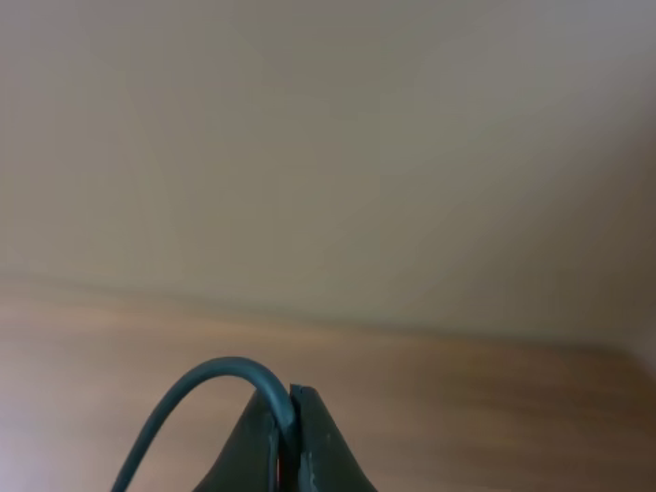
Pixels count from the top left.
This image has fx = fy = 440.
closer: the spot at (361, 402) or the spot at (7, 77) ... The spot at (7, 77).
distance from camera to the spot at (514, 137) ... 58 centimeters.
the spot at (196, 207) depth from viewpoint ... 60 centimeters.
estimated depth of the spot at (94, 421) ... 53 centimeters.
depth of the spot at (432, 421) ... 63 centimeters.
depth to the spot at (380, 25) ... 48 centimeters.
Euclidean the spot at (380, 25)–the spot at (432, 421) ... 51 centimeters.
